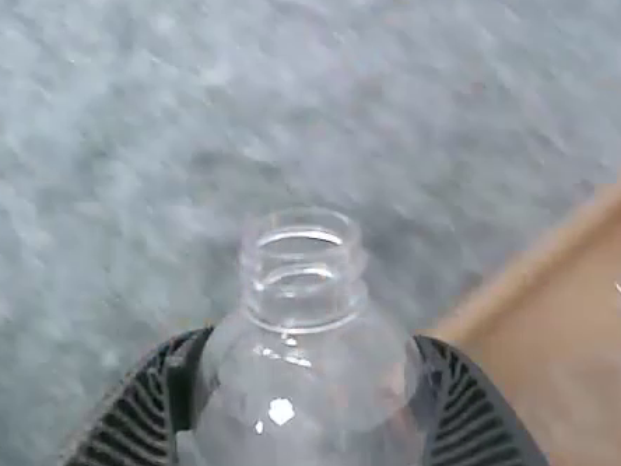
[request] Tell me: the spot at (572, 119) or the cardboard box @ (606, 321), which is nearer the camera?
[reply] cardboard box @ (606, 321)
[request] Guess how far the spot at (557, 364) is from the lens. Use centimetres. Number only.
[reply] 25.7
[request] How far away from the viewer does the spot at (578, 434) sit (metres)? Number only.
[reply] 0.246
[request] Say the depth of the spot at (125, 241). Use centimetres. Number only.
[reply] 26.1
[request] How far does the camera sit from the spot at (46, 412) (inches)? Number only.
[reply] 9.3
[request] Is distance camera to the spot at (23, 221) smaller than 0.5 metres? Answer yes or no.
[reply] Yes.
